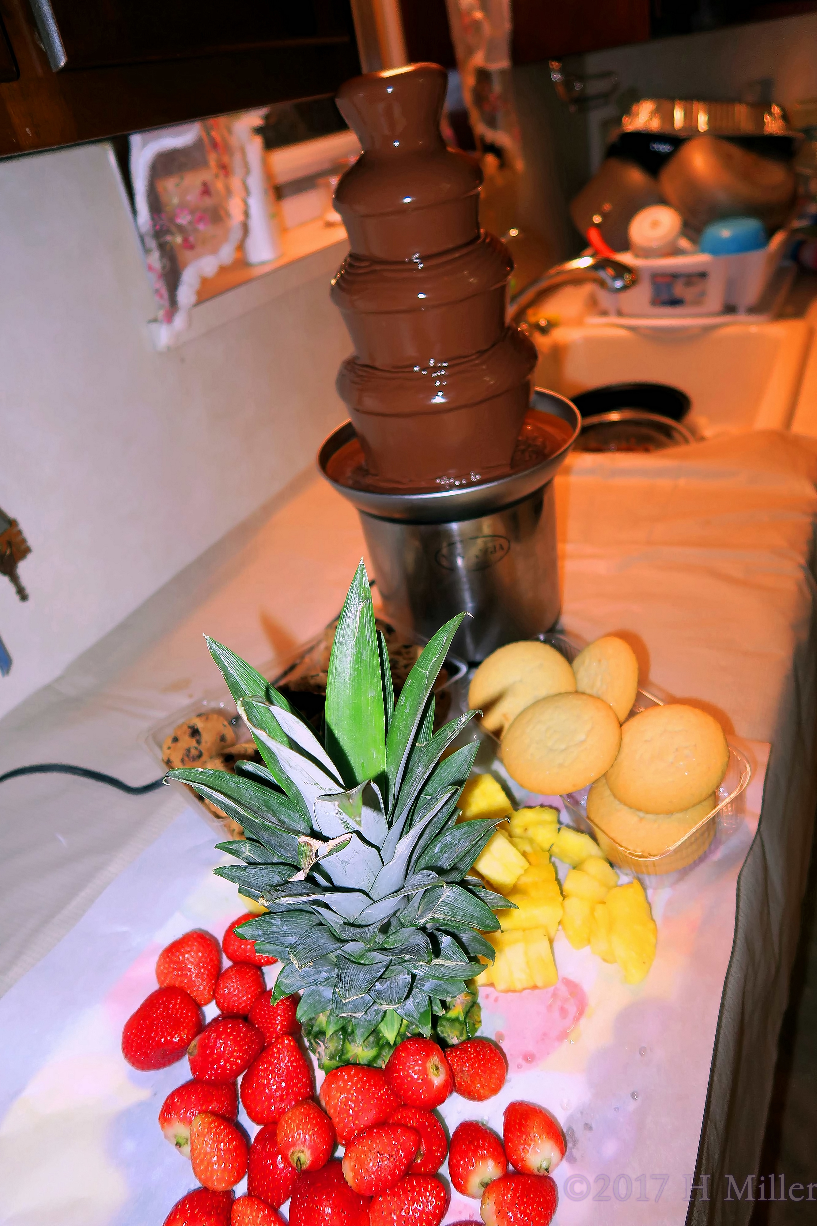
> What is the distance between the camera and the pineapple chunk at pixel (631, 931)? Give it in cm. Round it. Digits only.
49
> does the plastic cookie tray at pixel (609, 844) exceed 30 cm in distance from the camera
Yep.
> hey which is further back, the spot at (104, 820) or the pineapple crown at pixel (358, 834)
spot at (104, 820)
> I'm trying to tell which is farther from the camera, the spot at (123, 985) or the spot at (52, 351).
spot at (52, 351)
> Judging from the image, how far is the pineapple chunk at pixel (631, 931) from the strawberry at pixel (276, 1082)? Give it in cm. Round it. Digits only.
20
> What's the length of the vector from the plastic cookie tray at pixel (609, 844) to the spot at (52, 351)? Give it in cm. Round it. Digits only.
58
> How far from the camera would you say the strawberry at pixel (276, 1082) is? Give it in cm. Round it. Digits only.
45
